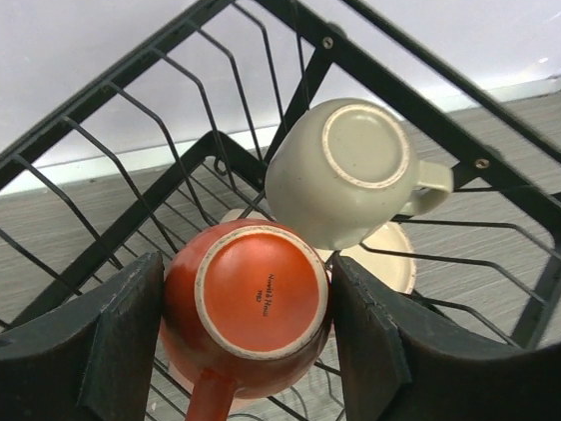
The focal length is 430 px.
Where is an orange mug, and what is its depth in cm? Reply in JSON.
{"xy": [248, 319], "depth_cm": 11.9}
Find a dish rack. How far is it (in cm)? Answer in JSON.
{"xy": [210, 183], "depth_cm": 42.4}
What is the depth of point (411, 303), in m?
0.099
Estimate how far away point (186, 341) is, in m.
0.126
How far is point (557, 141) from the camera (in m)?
0.528
